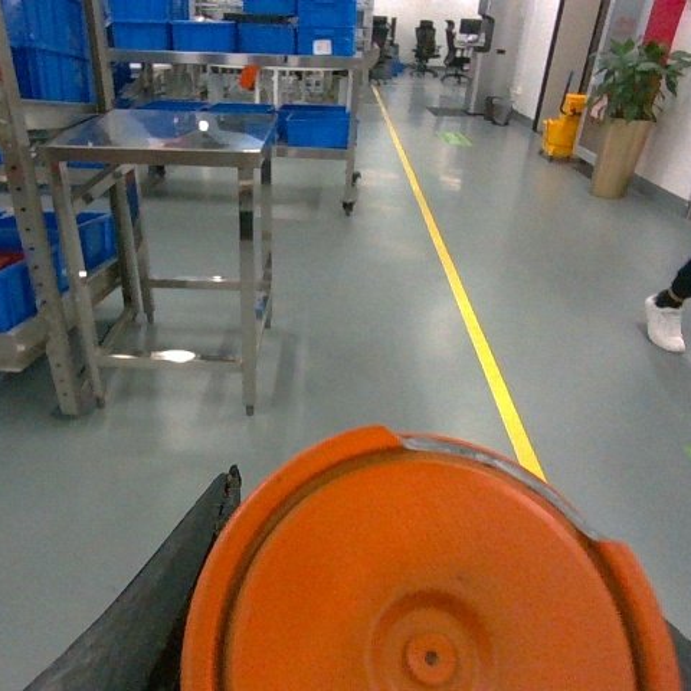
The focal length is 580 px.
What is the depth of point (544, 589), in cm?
6.9
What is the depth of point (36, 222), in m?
1.429
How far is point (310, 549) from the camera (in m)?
0.070
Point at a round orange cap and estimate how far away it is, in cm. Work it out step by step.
Location: (434, 562)
Edge pixels: (208, 558), (637, 558)
Size in the image = 637 - 208 = 429 px
Actual size ≈ 5.3 cm
Depth = focal length * actual size / size in the image = 580 * 5.3 / 429 = 7.2 cm
